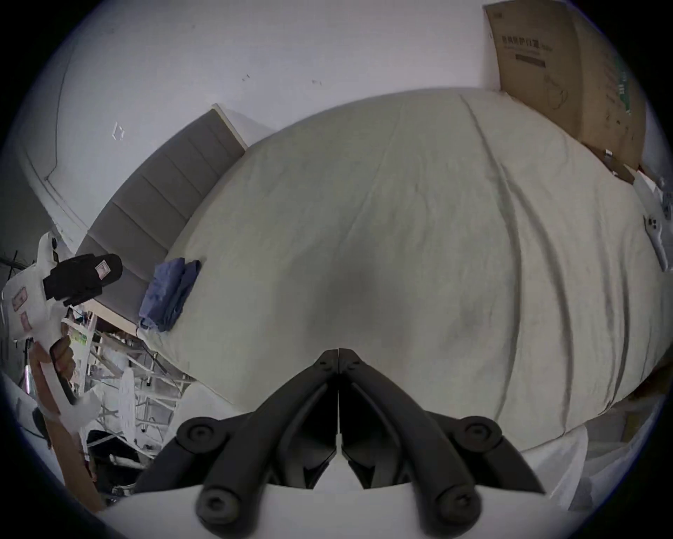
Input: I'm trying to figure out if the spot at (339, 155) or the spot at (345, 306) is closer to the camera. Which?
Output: The spot at (345, 306).
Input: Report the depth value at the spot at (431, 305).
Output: 0.183 m.
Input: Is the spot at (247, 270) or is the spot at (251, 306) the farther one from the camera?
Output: The spot at (247, 270).
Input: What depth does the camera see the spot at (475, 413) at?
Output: 0.114 m.
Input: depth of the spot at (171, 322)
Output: 0.335 m.
